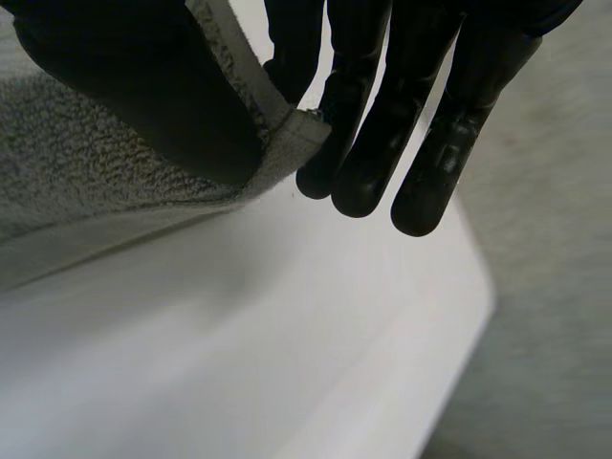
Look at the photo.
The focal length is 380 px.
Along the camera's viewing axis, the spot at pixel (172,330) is 24 cm out.
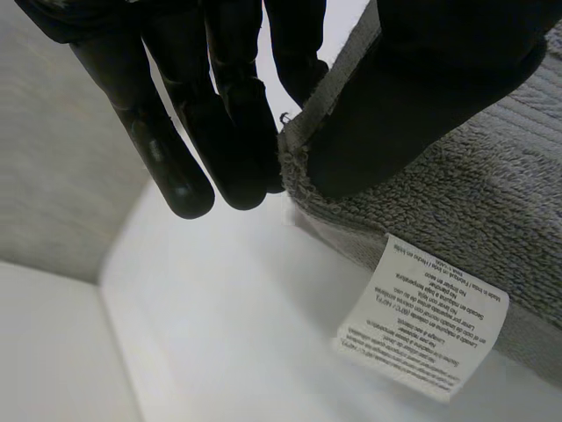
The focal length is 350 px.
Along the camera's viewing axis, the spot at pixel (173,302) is 43 cm out.
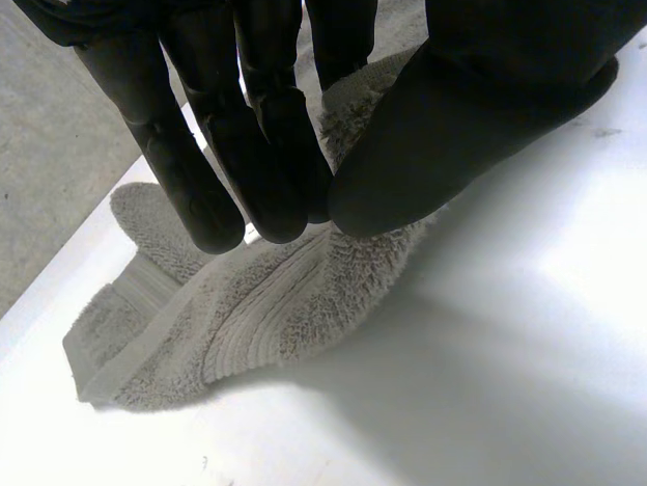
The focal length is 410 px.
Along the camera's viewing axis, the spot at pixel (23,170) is 59 cm out.
